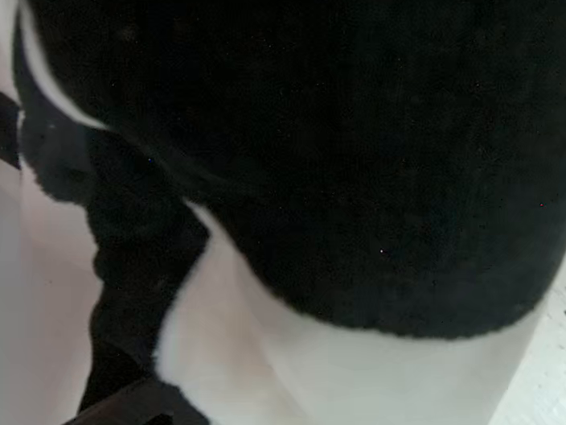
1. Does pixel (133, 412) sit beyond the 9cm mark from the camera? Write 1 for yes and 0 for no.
1
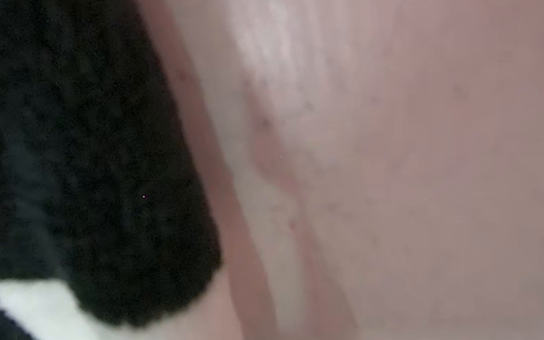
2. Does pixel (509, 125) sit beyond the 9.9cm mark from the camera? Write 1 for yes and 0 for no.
0
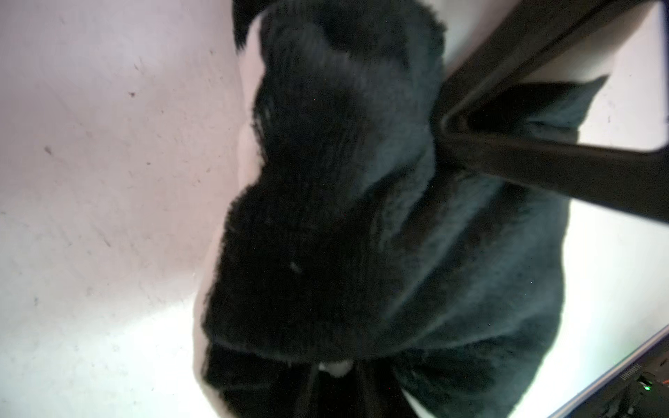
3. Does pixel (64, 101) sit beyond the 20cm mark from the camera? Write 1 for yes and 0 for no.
0
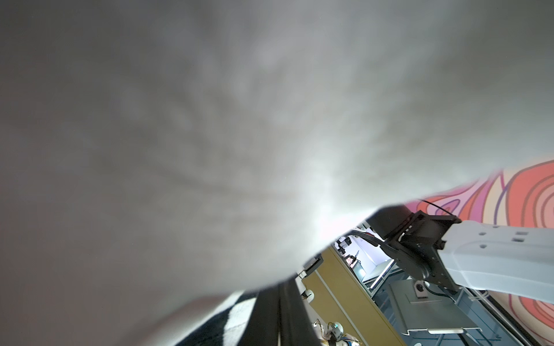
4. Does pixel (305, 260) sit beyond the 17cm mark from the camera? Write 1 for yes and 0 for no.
0
